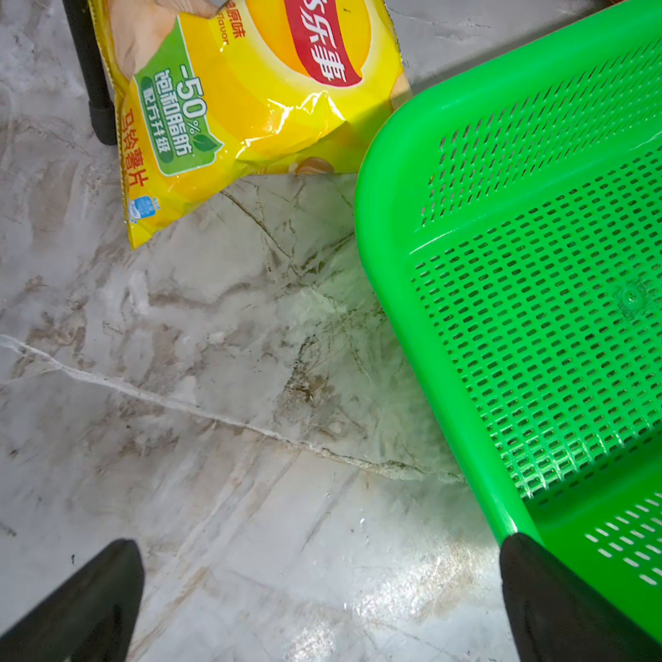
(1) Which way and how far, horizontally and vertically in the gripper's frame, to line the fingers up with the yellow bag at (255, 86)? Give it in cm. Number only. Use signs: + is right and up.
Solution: [-3.3, 11.3]
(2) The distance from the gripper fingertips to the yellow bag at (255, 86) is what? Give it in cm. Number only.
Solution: 20.2
